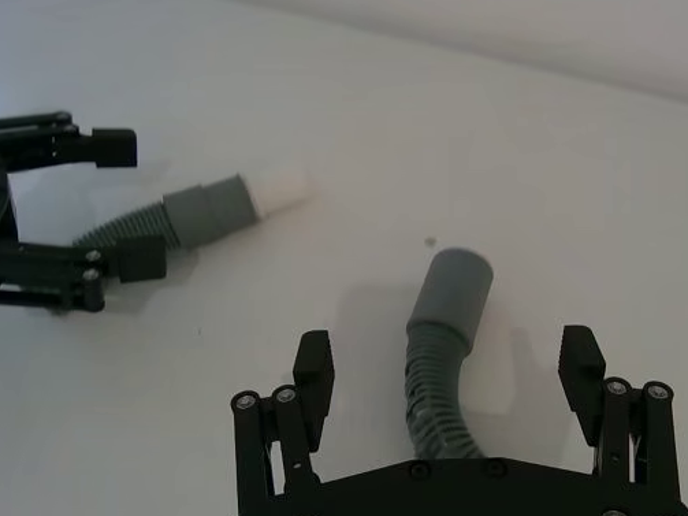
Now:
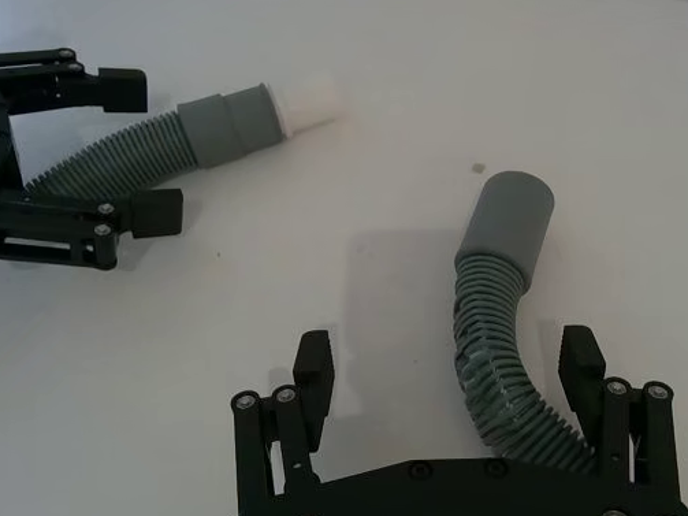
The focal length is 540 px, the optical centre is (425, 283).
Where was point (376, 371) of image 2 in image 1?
[338, 429]
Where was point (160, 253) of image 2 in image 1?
[145, 327]
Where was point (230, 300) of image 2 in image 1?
[208, 368]
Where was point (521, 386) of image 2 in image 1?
[461, 439]
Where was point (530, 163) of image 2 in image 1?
[475, 238]
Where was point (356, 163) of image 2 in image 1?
[322, 241]
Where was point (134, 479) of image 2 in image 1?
out of view
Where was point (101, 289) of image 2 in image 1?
[91, 361]
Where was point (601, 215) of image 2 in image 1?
[536, 283]
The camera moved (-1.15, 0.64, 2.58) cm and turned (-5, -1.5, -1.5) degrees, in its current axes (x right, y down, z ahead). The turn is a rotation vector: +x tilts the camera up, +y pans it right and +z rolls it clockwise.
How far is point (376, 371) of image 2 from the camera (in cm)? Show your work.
Match in image 1: (338, 429)
Lens distortion: small
Corrected for the turn = (338, 429) rotated by (5, 1.5, 1.5) degrees = (351, 377)
Shift in x = 351 − 376 = -25 px
Pixels from centre = 351 − 425 = -74 px
Depth = (focal length × move right − pixels from centre × move ahead) / shift = (540 × (-1.15) − (-74) × 2.58) / (-25) = (-621 − (-190.92)) / (-25) = -430.08 / (-25) = 17.2 cm
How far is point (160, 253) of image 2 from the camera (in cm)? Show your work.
Match in image 1: (145, 327)
Lens distortion: small
Corrected for the turn = (145, 327) rotated by (5, 1.5, 1.5) degrees = (163, 272)
Shift in y = 272 − 253 = 19 px
Pixels from centre = 272 − 283 = -11 px
Depth = (focal length × move down − pixels from centre × move ahead) / shift = (540 × 0.64 − (-11) × 2.58) / 19 = (345.6 − (-28.38)) / 19 = 373.98 / 19 = 19.7 cm
